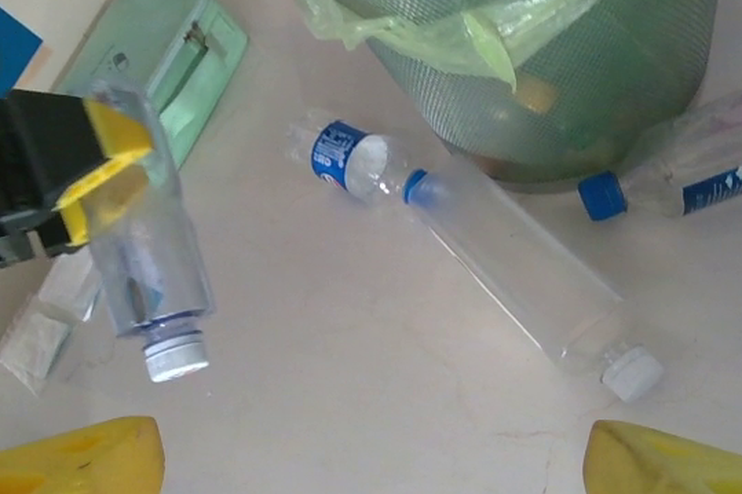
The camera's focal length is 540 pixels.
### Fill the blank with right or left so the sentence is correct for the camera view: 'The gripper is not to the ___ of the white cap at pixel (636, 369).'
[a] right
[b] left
[a]

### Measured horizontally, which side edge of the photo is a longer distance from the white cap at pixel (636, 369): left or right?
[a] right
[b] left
[b]

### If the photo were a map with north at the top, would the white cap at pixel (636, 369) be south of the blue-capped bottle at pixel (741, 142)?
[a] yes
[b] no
[a]

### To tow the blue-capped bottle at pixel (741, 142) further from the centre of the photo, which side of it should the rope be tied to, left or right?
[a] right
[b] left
[a]

